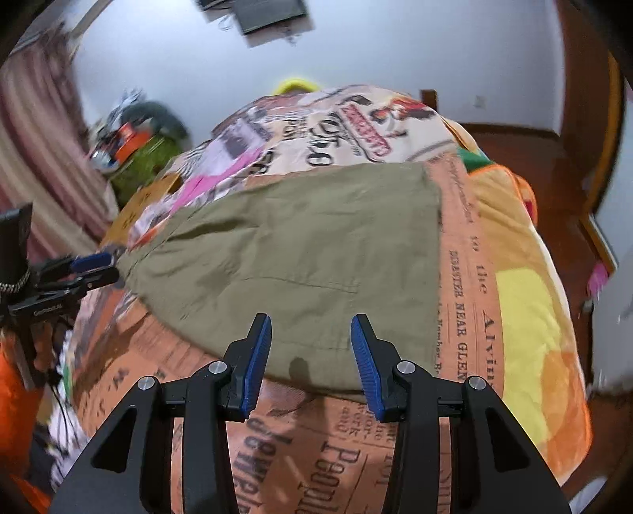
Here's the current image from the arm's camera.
Q: What depth would a depth sensor at the camera report for pixel x=126, y=262 (cm)?
A: About 28.2 cm.
Q: Give the 3D distance separating pixel x=182, y=127 and pixel x=455, y=340. (Unit: cm)
A: Best guess: 197.0 cm.
Q: how far pixel x=328, y=59 from pixel x=405, y=268
(Unit: cm)
A: Somewhere around 150.8 cm.
Q: How far off is pixel x=182, y=127 from whoever took this picture (cm)?
A: Roughly 143.7 cm from the viewpoint.
Q: depth of pixel x=455, y=340
(Unit: cm)
A: I'd say 17.7 cm.
Q: Who is nearer to the camera, pixel x=227, y=149 or pixel x=405, y=268?
A: That would be pixel x=405, y=268.
Q: distance from camera to pixel x=346, y=311 (cm)?
A: About 19.8 cm.
